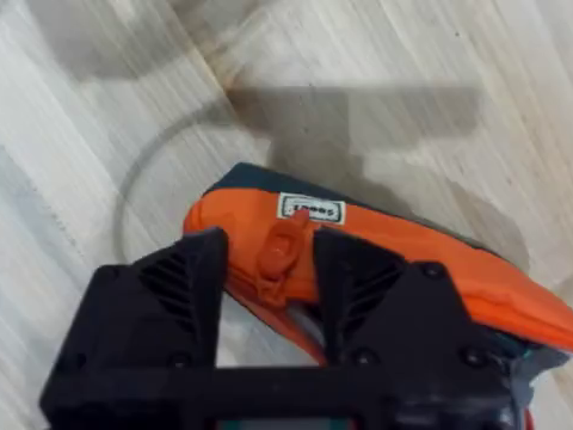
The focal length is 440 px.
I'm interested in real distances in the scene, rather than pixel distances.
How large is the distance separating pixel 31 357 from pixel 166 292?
21.0 centimetres

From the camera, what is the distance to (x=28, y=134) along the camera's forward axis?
0.270m

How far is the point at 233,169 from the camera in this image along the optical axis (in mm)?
271

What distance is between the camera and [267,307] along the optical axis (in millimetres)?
215

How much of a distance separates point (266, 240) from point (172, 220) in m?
0.093

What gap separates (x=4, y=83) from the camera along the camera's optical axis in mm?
263

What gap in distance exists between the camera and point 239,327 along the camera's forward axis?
0.991 feet

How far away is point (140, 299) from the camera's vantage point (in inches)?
5.96

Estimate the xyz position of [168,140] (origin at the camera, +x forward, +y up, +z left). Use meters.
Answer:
(0.273, 0.047, 0.074)

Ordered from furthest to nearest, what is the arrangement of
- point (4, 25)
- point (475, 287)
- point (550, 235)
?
1. point (550, 235)
2. point (4, 25)
3. point (475, 287)

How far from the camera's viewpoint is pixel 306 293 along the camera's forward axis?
0.210 meters

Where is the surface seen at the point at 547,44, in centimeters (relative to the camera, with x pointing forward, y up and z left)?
(26.6, 10.2, -15.5)

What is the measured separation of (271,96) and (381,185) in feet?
0.294

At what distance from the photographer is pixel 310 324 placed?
0.217 metres

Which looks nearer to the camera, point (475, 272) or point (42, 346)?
point (475, 272)

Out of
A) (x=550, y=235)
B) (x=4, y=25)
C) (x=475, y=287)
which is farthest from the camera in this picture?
(x=550, y=235)

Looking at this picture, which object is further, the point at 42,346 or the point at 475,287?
the point at 42,346

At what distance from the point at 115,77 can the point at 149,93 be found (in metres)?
0.023

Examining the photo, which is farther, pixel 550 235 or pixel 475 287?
pixel 550 235

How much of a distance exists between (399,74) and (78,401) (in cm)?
24.1

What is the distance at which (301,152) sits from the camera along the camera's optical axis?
0.276 meters

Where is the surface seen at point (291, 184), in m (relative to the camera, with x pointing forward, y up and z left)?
(0.262, 0.018, -0.003)
